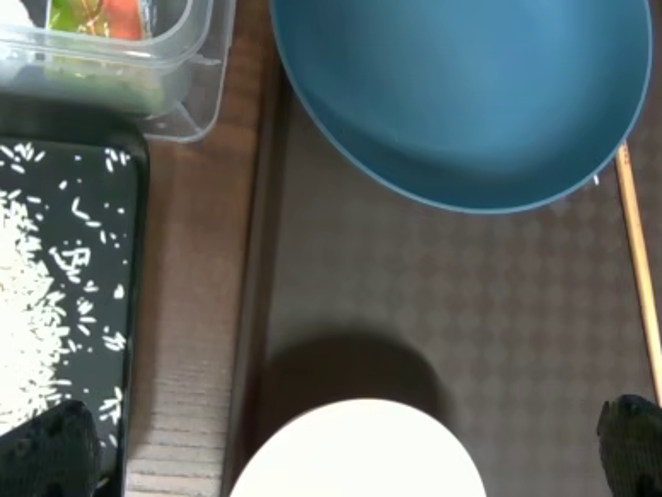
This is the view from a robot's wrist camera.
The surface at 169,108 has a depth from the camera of 26.3 cm.
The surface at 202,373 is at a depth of 27.8 cm.
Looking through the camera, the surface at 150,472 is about 27.0 cm away.
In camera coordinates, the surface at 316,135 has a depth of 29.4 cm.
